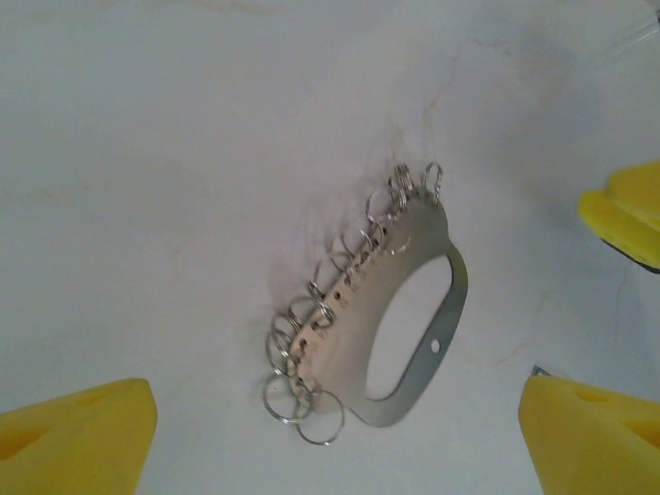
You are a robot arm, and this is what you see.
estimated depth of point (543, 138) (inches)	13.9
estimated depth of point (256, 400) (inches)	6.9
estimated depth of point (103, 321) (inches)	5.9
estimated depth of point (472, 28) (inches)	13.0
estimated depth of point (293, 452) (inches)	7.0
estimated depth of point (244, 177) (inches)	7.6
